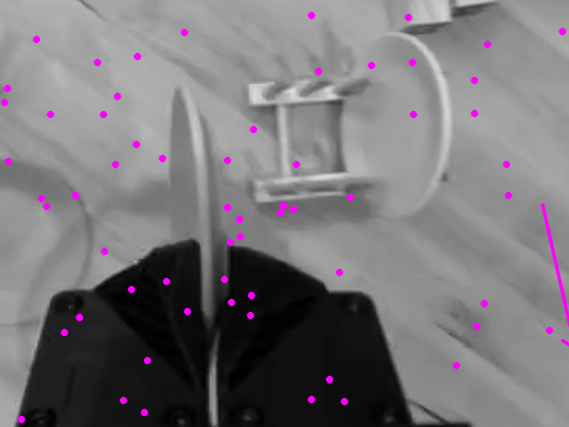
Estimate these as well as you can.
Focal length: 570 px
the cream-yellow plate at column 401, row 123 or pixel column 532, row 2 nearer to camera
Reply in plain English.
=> Comparing how far the cream-yellow plate at column 401, row 123 and pixel column 532, row 2 are from the camera, the nearer is the cream-yellow plate at column 401, row 123.
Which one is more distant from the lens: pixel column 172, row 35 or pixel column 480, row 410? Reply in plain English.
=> Seen from the camera, of pixel column 172, row 35 and pixel column 480, row 410 the further one is pixel column 480, row 410.
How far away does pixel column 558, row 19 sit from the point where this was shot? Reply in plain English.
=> From where the picture was taken, pixel column 558, row 19 is about 470 mm away.
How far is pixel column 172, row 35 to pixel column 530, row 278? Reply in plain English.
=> In the real scene, pixel column 172, row 35 and pixel column 530, row 278 are separated by 331 mm, point to point.
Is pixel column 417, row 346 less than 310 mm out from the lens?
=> no
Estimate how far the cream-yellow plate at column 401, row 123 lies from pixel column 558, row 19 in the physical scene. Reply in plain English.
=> Measured point to point, pixel column 558, row 19 and the cream-yellow plate at column 401, row 123 are 203 mm apart.
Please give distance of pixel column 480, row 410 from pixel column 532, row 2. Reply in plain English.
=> A string stretched from pixel column 480, row 410 to pixel column 532, row 2 would measure 317 mm.
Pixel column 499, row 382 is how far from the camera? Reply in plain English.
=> The z-distance from the camera to pixel column 499, row 382 is 473 mm.
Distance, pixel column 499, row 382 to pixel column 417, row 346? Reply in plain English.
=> Measured point to point, pixel column 499, row 382 and pixel column 417, row 346 are 76 mm apart.
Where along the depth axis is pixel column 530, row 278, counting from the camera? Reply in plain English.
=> Along the camera's viewing axis, pixel column 530, row 278 is 475 mm out.
